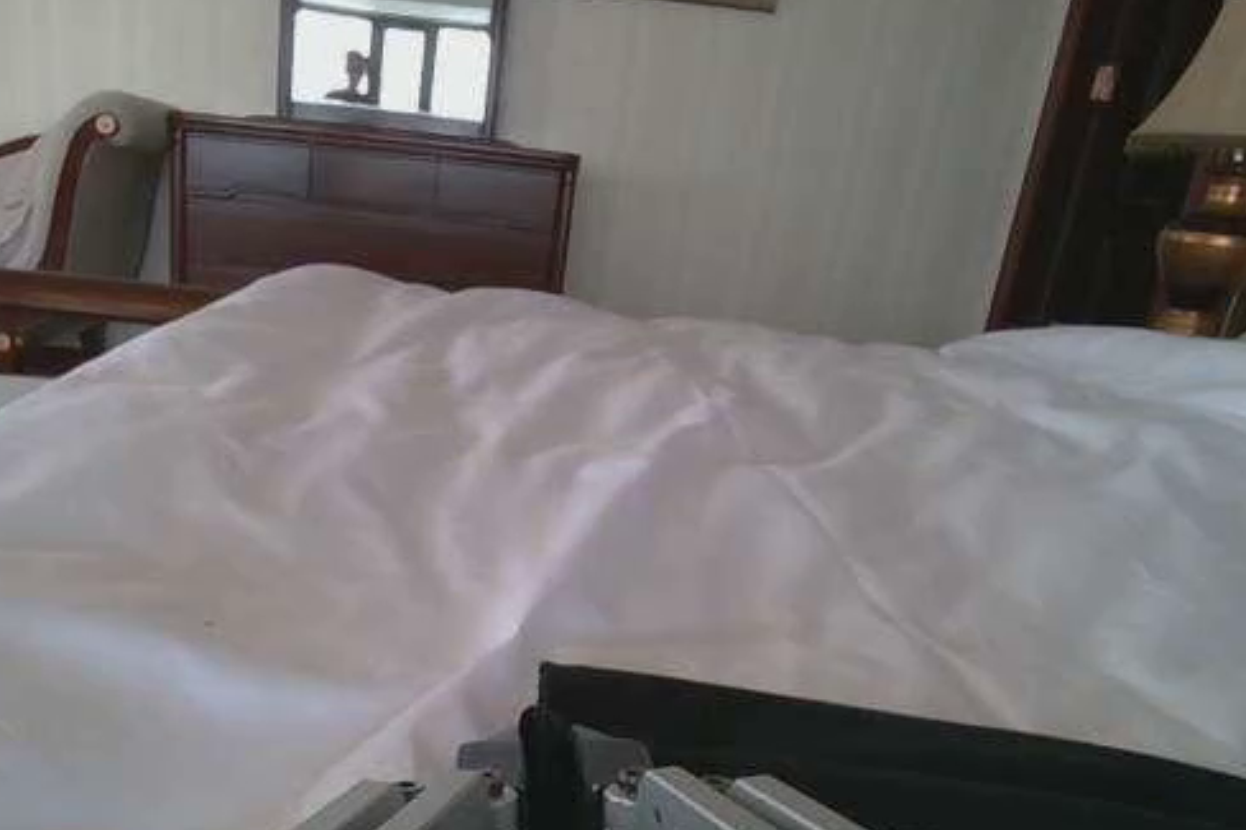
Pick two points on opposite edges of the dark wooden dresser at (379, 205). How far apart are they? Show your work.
Real size ≈ 112.6 cm
Opposite edges: (175, 202), (571, 209)
Size in the image = √((571 − 175)² + (209 − 202)²) = 396 px
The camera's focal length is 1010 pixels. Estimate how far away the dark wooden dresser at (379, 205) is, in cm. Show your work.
Distance = focal length × real size / size in the image = 1010 × 112.6 / 396 = 287.2 cm
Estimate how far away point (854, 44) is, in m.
3.223
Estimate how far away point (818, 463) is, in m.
0.685
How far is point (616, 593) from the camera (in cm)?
44.2
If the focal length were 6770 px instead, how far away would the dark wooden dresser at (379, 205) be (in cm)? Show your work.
Distance = focal length × real size / size in the image = 6770 × 112.6 / 396 = 1925.0 cm
